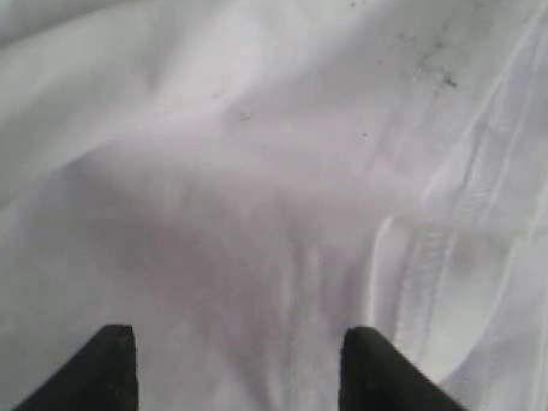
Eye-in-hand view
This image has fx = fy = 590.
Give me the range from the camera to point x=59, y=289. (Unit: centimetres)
approx. 18.1 centimetres
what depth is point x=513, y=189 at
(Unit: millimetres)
approx. 174 millimetres
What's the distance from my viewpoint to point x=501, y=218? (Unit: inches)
approx. 6.9 inches
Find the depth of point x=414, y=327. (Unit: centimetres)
approx. 17.6 centimetres
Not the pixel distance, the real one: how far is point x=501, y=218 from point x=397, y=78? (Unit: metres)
approx. 0.050 metres
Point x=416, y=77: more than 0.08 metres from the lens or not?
yes
